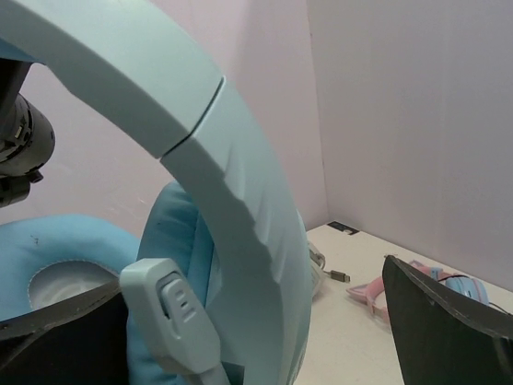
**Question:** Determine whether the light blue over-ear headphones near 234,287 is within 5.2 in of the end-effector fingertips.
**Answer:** Yep.

